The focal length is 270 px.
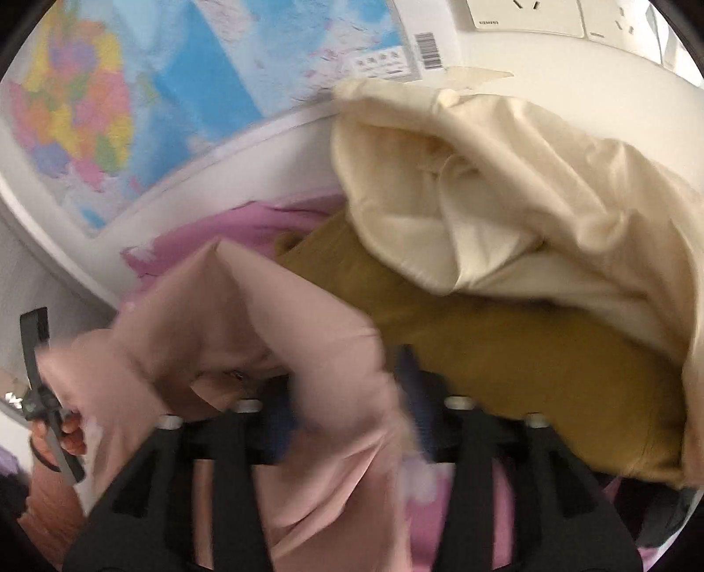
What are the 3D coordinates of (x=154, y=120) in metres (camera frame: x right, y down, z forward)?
(-0.256, -0.217, 0.229)

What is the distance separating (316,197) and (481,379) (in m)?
0.237

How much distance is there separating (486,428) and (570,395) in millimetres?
57

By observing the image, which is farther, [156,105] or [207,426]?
[156,105]

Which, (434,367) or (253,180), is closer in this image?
(434,367)

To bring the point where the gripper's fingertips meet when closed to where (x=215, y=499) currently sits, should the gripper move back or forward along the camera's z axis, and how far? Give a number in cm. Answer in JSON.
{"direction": "back", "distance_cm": 9.0}

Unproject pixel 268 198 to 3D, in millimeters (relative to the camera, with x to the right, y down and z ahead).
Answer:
(-106, -114, 317)

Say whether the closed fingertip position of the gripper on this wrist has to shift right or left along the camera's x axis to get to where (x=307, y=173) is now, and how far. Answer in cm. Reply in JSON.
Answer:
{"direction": "left", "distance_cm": 5.2}

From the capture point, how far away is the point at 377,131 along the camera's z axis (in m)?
0.168

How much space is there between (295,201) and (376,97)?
16.7cm

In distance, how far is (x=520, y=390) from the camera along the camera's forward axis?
0.313 ft

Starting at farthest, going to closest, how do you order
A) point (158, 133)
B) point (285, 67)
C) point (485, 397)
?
point (158, 133) → point (285, 67) → point (485, 397)

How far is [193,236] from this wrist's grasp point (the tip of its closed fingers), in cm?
40.8

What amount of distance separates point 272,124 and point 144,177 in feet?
0.883

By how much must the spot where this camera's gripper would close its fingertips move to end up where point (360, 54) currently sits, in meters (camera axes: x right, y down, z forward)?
(0.005, -0.230, 0.034)

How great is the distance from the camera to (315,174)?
0.913 feet

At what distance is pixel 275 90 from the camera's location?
8.01 inches

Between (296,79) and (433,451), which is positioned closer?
(433,451)

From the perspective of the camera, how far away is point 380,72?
0.174m

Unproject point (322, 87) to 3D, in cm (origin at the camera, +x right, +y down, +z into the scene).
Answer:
(-2.8, -18.1, 19.5)

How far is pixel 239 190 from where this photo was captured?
321 millimetres

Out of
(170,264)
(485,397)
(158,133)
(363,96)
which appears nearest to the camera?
(485,397)

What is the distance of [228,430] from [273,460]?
0.61 inches

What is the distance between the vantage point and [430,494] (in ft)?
0.452

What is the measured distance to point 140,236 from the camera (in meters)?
0.470

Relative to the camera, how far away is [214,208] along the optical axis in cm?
35.4

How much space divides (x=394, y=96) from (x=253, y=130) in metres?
0.181
